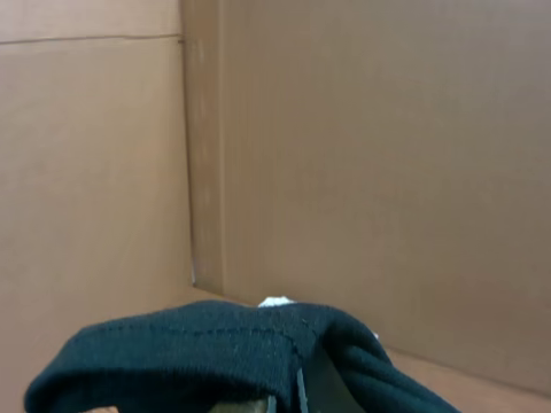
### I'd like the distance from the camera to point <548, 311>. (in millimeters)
Roughly 698 mm

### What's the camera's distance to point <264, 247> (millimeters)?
Roughly 896 mm

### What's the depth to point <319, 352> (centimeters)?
Roughly 7.4 cm

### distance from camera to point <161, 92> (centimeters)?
Roughly 74.1 cm

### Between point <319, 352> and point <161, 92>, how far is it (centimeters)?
Roughly 75.1 cm

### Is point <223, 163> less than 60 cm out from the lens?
Nope

